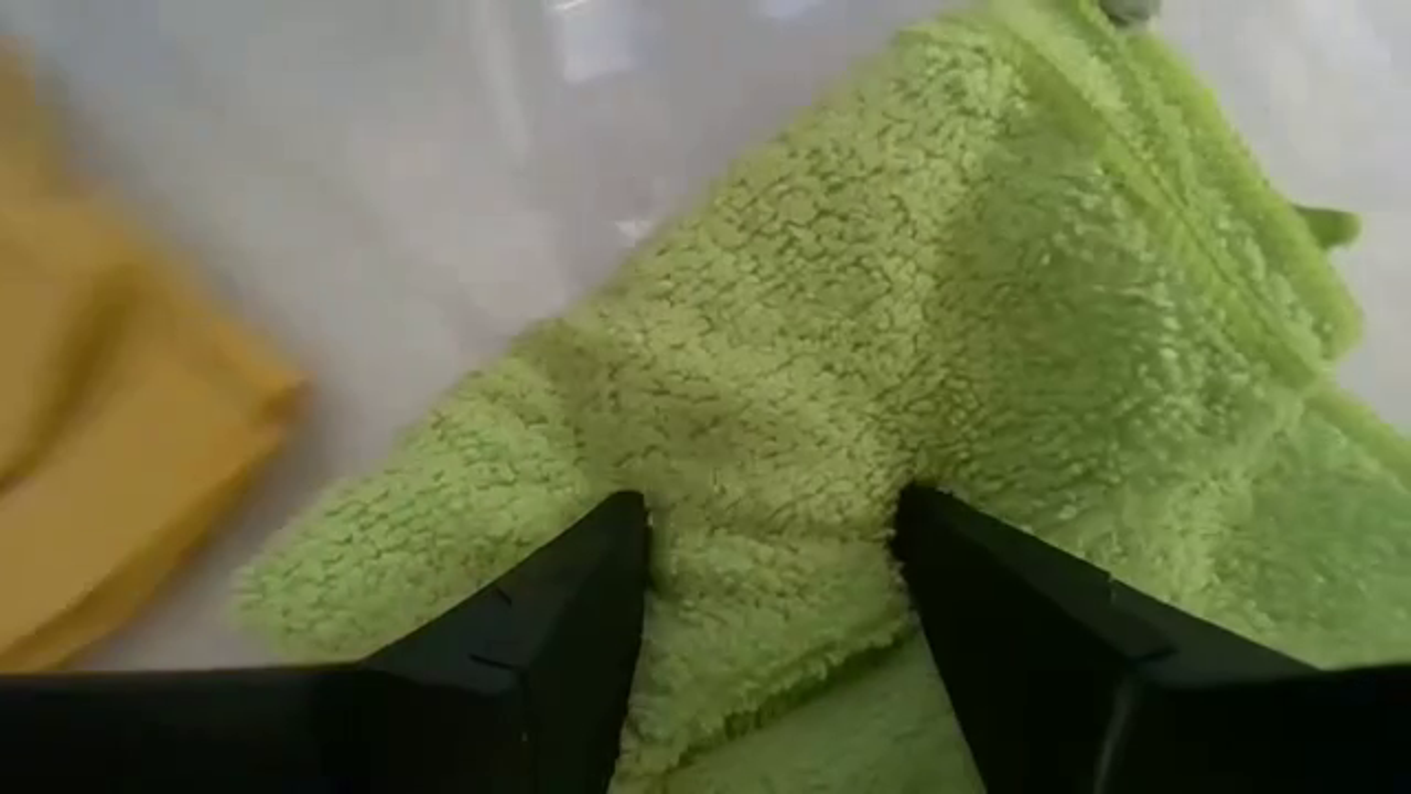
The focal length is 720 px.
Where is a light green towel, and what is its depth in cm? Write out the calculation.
Pixel: (882, 378)
Endpoints: (242, 622), (1345, 285)
Size in the image = √((1345 - 242)² + (622 - 285)²) = 1153 px
True size ≈ 16.8 cm
Distance = focal length · true size / size in the image = 720 · 16.8 / 1153 = 10.5 cm
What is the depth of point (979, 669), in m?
0.084
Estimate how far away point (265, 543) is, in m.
0.112
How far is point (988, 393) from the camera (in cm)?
10.7
